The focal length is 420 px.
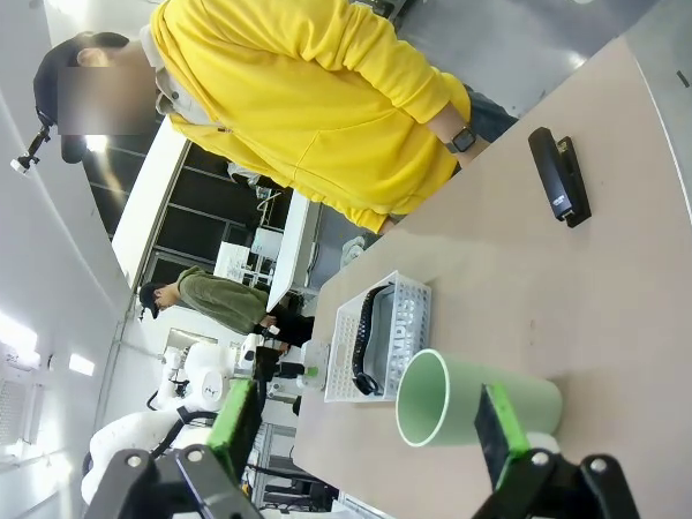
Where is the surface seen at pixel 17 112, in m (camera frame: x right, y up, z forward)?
(-1.864, 0.843, 1.737)

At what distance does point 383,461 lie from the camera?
0.684 m

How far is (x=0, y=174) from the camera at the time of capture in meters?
1.694

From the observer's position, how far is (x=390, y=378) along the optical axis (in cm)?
61.4

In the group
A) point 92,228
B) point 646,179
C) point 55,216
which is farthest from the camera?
point 92,228

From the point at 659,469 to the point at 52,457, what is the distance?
4133 mm

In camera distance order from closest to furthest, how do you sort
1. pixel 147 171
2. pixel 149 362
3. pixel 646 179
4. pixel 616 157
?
pixel 646 179 < pixel 616 157 < pixel 149 362 < pixel 147 171

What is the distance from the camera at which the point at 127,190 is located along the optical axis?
517.9 centimetres

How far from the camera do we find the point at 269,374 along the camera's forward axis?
1.046m

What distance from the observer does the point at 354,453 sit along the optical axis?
0.797 metres

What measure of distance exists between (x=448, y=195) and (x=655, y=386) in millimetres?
518

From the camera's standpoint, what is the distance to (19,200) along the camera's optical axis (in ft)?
6.398

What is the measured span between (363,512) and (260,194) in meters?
5.659

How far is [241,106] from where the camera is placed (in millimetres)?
723

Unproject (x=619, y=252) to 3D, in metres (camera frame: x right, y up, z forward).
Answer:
(0.273, 0.008, 0.354)

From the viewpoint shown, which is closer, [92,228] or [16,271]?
[16,271]

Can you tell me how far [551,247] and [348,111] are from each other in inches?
18.04

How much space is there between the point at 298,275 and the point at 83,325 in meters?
2.740

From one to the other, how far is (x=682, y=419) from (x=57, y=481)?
436.0cm

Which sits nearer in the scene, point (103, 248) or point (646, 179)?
point (646, 179)

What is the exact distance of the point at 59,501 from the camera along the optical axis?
9.265ft

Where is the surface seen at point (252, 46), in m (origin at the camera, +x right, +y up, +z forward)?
(-0.162, 0.369, 0.647)
